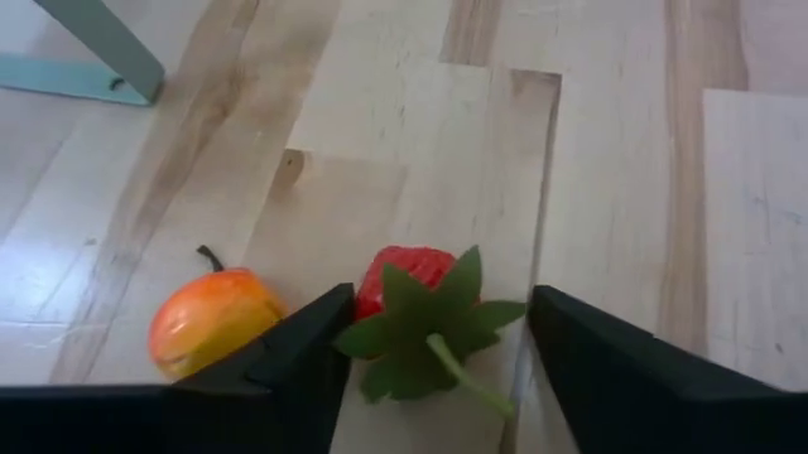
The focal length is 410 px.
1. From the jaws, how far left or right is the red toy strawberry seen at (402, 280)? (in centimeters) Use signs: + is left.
1.1
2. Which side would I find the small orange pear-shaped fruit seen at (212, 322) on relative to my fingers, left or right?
left
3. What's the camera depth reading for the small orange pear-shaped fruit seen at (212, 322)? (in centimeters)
9.3
